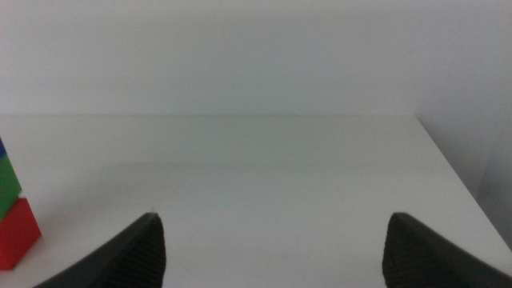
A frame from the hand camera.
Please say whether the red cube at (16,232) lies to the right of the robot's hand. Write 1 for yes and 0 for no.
0
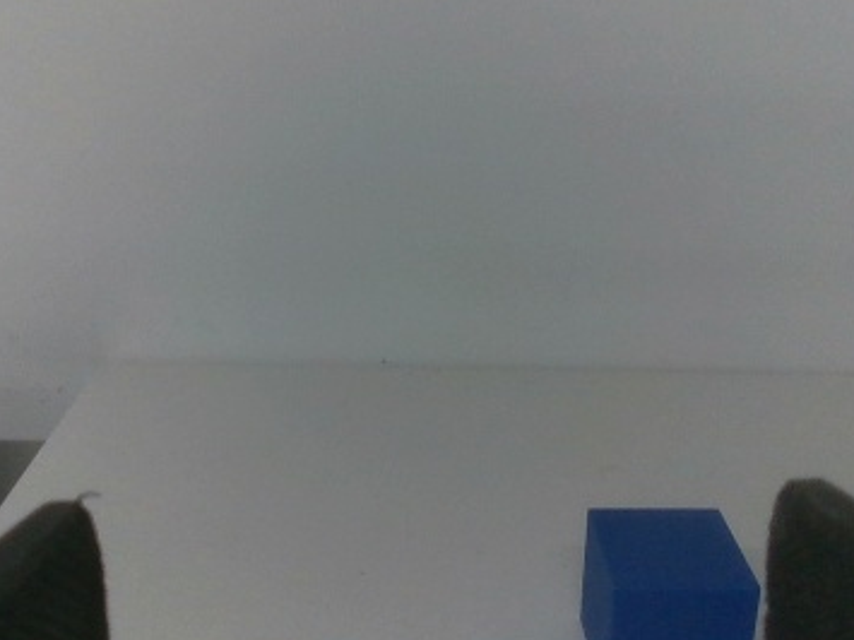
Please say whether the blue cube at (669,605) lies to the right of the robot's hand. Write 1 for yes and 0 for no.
1
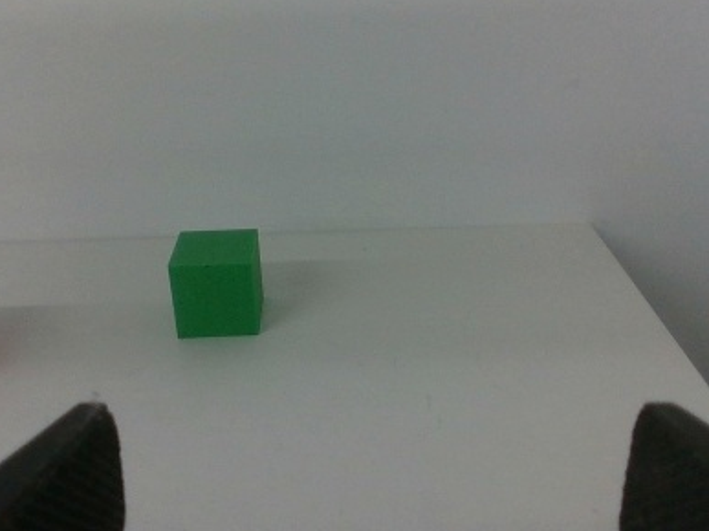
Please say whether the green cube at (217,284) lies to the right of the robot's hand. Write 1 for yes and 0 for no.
0
